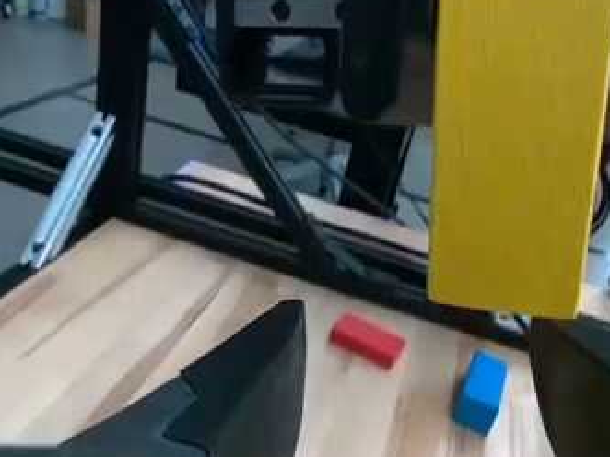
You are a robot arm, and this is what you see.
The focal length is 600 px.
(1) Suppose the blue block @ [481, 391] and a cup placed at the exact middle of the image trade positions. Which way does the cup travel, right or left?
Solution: right
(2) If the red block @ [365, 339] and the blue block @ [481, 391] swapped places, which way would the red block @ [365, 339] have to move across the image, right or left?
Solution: right
